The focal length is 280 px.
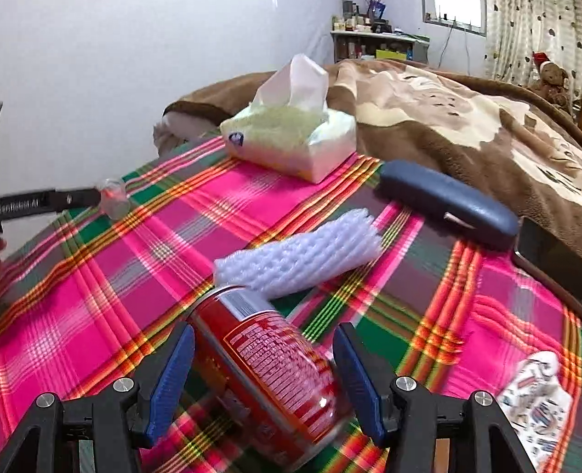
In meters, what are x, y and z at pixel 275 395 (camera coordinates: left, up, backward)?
(0.005, -0.059, -0.094)

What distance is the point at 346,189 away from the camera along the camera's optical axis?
0.281 meters

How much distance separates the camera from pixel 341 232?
181mm

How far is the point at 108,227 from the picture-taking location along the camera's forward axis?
25.5cm

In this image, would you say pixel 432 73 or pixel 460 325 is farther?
pixel 432 73

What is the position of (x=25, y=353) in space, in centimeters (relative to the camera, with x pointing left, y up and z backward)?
(21.5, -9.2, -14.0)

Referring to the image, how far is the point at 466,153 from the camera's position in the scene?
378mm

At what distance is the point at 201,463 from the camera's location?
10.4 cm

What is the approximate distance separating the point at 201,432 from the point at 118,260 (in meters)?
0.169

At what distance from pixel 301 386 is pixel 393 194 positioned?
0.214 metres

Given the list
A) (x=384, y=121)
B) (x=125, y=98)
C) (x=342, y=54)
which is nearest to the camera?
(x=384, y=121)

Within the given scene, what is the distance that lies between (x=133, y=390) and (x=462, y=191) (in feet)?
0.914

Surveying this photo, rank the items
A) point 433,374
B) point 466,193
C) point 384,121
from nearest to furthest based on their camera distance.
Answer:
point 433,374
point 466,193
point 384,121

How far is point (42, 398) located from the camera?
0.159ft

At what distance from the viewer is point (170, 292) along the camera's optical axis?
191mm

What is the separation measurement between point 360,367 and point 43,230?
1.280ft

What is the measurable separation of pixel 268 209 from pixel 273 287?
10.7cm

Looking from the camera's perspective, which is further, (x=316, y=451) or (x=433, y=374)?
(x=433, y=374)

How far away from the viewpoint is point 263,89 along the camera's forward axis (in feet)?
0.970

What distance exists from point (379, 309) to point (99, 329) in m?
0.199

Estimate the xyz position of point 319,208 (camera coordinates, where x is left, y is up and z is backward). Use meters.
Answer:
(-0.026, 0.025, -0.257)

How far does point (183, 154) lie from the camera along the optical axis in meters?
0.374

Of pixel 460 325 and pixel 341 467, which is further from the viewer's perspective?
pixel 460 325
